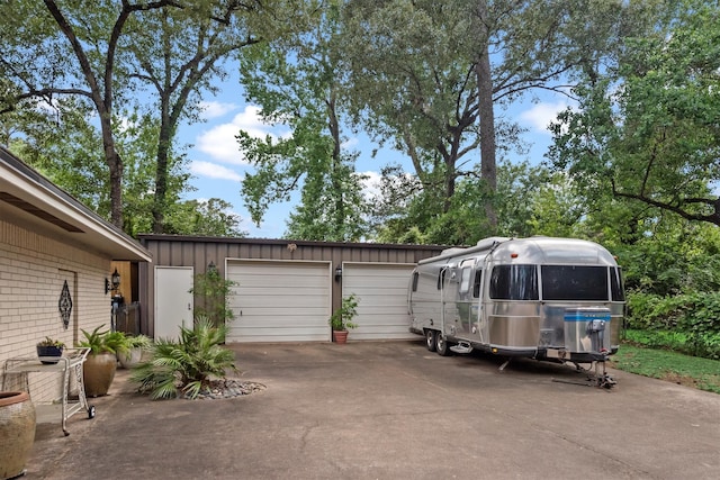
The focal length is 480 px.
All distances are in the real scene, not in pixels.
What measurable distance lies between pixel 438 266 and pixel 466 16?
867 centimetres

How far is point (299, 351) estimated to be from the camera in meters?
12.1

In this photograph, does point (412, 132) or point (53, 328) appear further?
point (412, 132)

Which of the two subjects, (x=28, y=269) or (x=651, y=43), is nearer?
(x=28, y=269)

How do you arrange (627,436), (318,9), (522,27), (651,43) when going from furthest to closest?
1. (318,9)
2. (522,27)
3. (651,43)
4. (627,436)

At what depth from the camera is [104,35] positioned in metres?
17.8

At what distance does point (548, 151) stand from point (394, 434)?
474 inches

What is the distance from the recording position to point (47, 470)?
4121mm

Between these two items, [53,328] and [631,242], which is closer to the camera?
[53,328]

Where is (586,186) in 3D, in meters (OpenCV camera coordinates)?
(7.15, -1.70, 15.25)

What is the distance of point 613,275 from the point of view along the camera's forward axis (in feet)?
28.9

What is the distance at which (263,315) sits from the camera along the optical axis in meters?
13.7

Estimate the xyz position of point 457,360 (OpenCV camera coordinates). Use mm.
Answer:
(2173, 2688, 10797)

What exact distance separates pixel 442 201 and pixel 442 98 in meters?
5.30

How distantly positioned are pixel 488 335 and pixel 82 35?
17.5 metres

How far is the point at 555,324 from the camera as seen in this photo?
8.43 metres

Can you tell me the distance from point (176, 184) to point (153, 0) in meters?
9.14

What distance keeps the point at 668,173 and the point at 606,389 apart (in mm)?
10337

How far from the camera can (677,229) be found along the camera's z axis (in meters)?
19.0

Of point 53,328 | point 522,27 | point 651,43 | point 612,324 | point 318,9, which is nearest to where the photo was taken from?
point 53,328

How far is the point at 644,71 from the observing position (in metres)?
14.5

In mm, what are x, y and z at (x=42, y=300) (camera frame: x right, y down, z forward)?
(-4008, 766, 6098)

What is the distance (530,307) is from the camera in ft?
27.7
